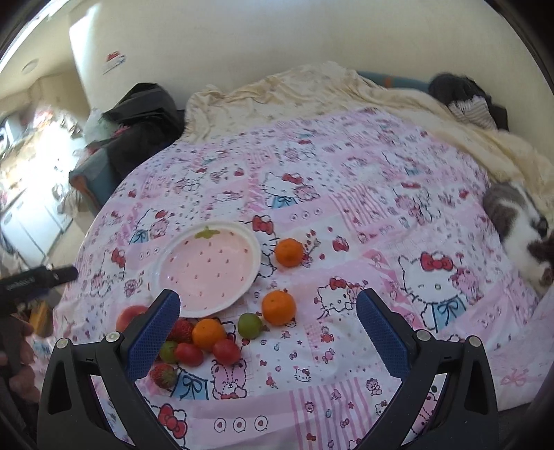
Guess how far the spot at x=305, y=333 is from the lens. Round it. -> It's roughly 23 centimeters from the lens.
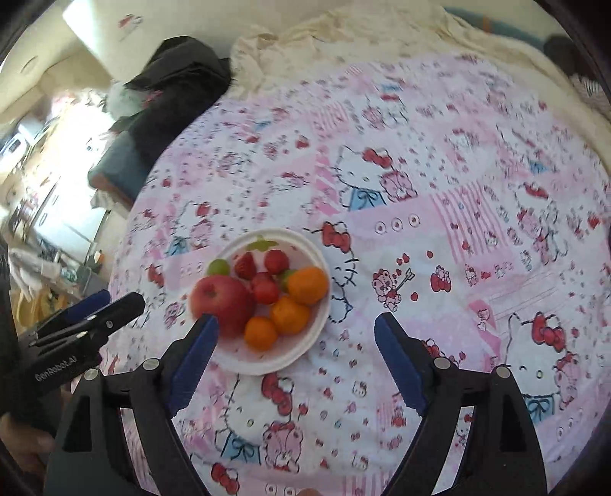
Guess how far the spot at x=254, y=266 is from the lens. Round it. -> It's roughly 32 centimeters from the lens.
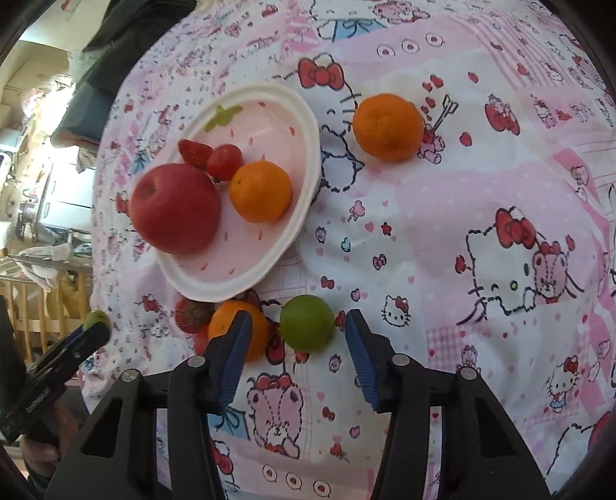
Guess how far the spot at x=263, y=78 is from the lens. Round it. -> It's roughly 18 centimeters from the lens.
